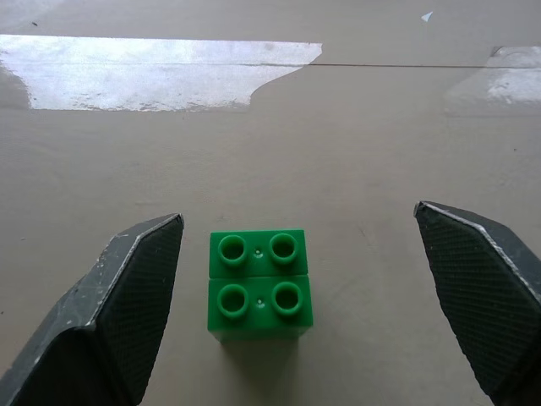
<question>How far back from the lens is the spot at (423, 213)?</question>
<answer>3.9 inches.</answer>
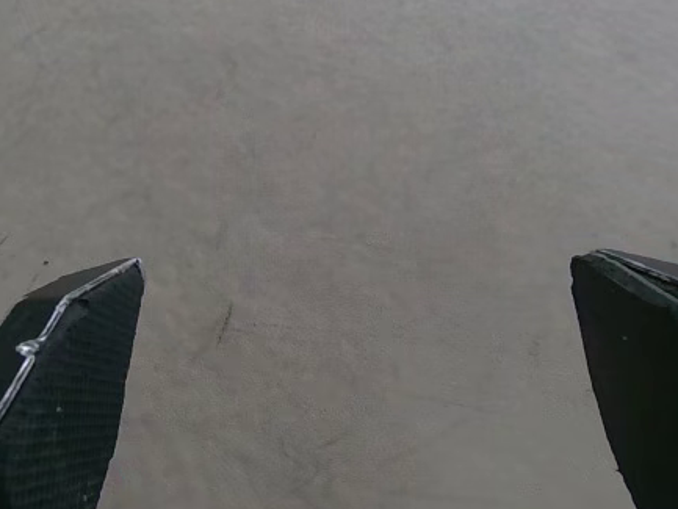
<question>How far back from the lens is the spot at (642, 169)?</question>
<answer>6.9 inches.</answer>
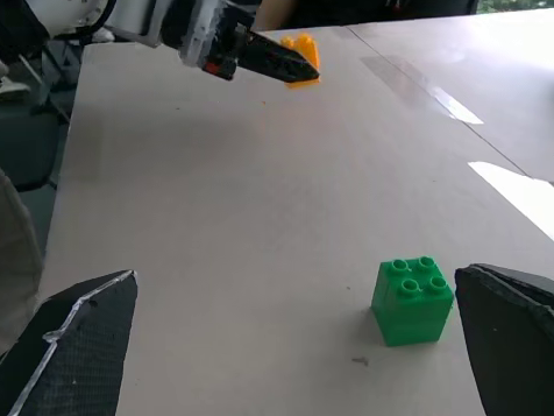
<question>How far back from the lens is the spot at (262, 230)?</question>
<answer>13.1 inches.</answer>
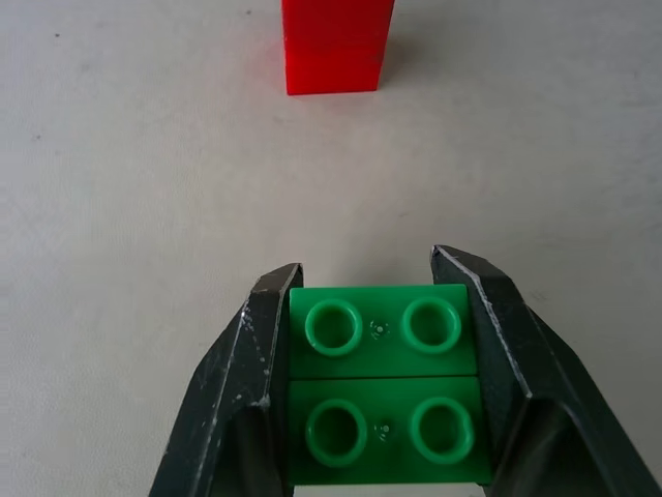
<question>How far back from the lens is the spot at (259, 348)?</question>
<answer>2.5 inches.</answer>
